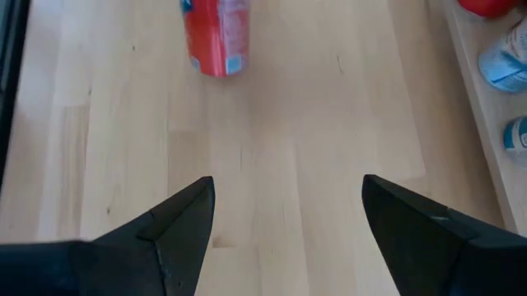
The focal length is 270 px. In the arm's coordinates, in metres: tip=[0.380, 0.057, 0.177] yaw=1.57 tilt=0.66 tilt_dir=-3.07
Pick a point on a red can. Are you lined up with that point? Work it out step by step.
Red can: pixel (216, 17)
Spot straight below the gripper: (282, 214)
Offset right in the image ≈ -0.056 m
Offset up in the image ≈ 0.165 m
Image right, in the arm's axes = (cos(yaw), sin(yaw)) = (cos(1.57), sin(1.57)) = (0.001, 1.000)
Image up, in the arm's axes = (-sin(yaw), cos(yaw)) = (-1.000, 0.001)
Move = offset right · image right + offset up · image up = -0.056 · (0.001, 1.000) + 0.165 · (-1.000, 0.001) = (-0.165, -0.056) m
New position = tip + move = (0.380, 0.057) + (-0.165, -0.056) = (0.215, 0.001) m
Distance to move = √((-0.165)² + (-0.056)²) = 0.174 m
Lined up (within 0.02 m)? 0.174 ≥ 0.02, so no
